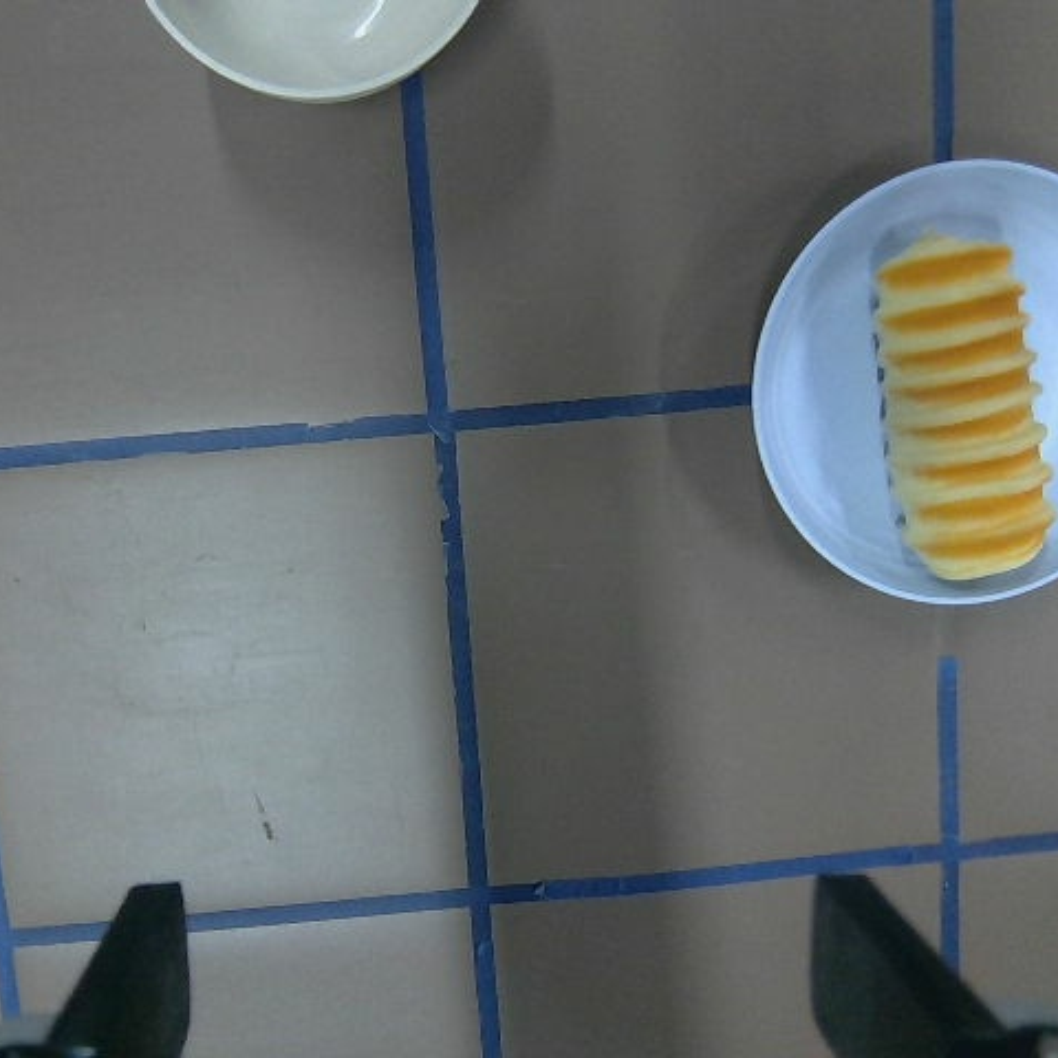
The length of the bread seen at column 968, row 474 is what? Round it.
0.15 m.
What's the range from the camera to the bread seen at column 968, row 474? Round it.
0.45 m.
